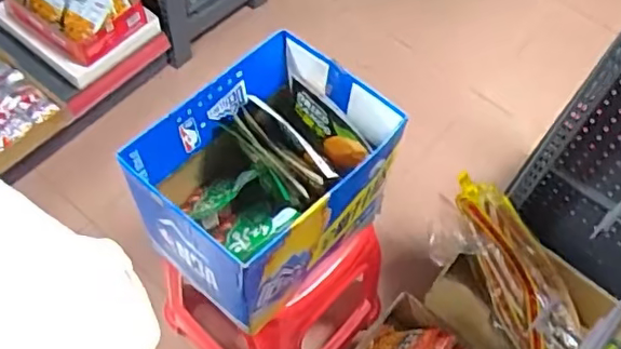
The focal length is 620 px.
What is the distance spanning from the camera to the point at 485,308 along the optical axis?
1256mm

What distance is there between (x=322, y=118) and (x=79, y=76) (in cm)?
84.3

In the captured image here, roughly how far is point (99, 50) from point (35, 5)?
8.73 inches

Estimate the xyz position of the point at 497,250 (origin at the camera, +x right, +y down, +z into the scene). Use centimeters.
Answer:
(36.2, 14.7, 121.0)

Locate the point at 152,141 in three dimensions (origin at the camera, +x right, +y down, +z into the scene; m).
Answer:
(-0.204, -0.043, 0.804)

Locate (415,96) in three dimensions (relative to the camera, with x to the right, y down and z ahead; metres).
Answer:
(0.299, -0.222, 1.781)

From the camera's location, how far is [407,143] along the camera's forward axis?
5.646 feet

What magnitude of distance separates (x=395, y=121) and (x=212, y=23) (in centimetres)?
100.5

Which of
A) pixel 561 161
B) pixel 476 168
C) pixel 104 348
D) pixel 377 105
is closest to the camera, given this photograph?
pixel 104 348

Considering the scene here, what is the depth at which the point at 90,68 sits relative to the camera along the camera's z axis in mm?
1501

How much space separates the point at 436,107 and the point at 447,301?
630mm

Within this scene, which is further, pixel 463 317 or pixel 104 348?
pixel 463 317

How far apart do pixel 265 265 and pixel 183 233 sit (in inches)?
4.99

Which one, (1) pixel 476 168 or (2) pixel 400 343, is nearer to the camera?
(2) pixel 400 343

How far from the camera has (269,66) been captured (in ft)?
2.994

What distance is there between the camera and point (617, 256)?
3.787ft

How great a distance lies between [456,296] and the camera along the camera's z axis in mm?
1268

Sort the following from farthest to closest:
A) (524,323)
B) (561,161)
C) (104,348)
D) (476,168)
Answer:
(476,168) → (524,323) → (561,161) → (104,348)

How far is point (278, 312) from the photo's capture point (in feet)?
3.156

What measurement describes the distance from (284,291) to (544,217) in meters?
0.603

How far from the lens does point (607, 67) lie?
90.4 centimetres

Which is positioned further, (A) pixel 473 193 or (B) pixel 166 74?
(B) pixel 166 74

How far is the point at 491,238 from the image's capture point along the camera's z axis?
1.197 m
